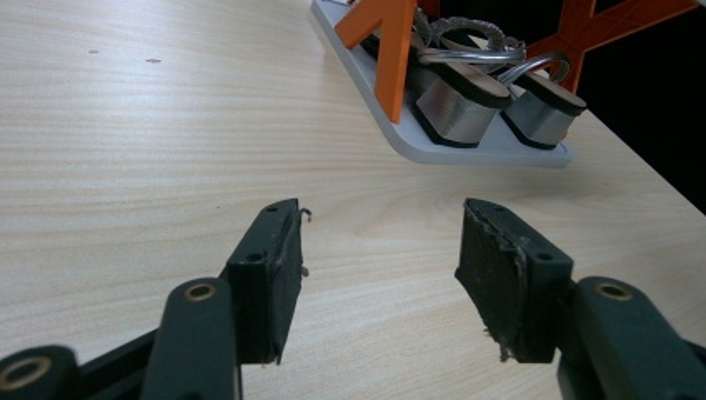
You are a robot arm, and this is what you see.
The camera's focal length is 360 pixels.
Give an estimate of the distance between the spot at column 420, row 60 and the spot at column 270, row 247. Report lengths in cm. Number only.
23.1
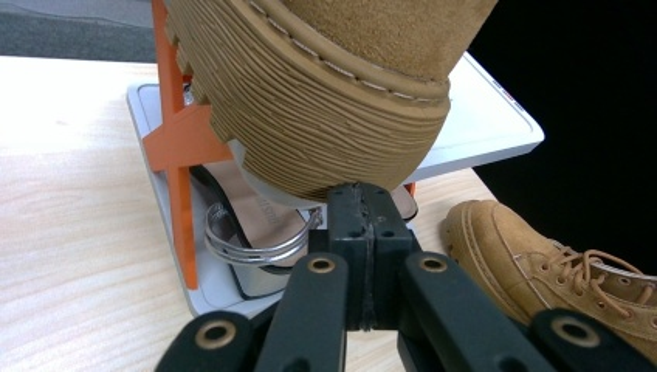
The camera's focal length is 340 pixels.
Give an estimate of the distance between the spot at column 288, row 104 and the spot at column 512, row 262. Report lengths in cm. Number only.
31.4
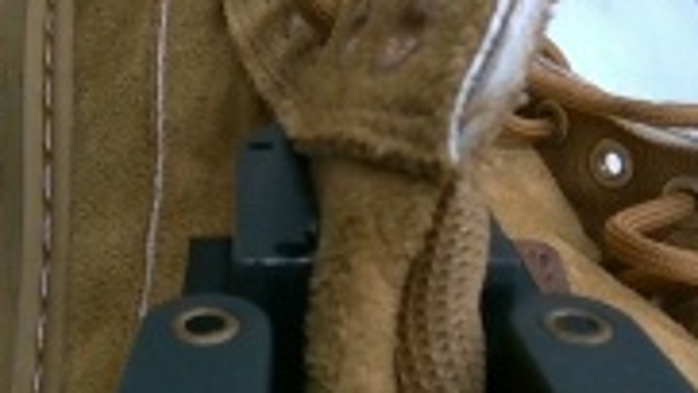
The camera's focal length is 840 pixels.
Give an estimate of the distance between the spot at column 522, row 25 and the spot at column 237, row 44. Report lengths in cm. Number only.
6.5
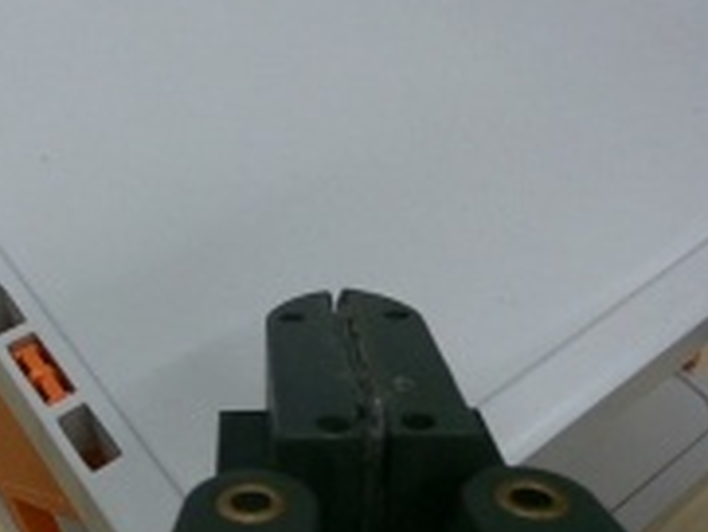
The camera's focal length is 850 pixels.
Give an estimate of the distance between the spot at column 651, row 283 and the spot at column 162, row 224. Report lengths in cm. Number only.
7.5
